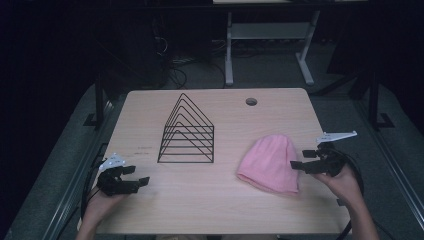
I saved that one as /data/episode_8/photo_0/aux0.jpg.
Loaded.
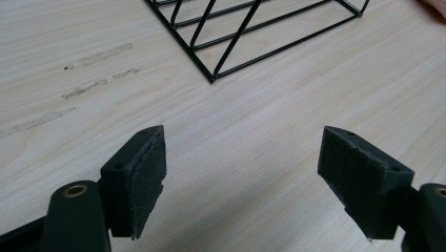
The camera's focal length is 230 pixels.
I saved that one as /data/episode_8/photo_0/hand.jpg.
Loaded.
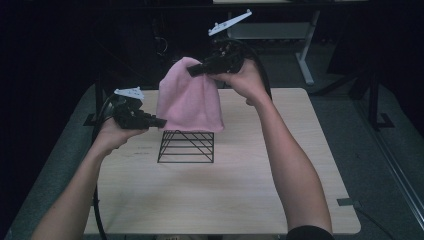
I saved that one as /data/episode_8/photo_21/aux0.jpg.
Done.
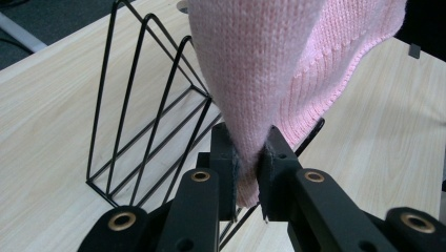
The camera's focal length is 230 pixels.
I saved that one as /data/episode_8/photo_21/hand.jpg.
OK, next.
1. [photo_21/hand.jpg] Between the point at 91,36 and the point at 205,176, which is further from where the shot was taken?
point at 91,36
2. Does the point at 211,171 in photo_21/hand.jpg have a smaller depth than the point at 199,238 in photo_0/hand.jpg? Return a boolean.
true
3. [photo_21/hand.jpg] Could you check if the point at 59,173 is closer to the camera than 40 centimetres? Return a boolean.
true
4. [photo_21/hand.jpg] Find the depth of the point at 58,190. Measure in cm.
25.3
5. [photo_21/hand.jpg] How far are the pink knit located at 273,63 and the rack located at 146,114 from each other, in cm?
28.3
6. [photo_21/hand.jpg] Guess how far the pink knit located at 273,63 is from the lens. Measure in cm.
6.4
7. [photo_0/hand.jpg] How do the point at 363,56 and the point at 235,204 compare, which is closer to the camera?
point at 235,204
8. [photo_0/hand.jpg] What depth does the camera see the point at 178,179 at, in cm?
13.6
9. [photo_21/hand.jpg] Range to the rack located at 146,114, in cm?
31.9
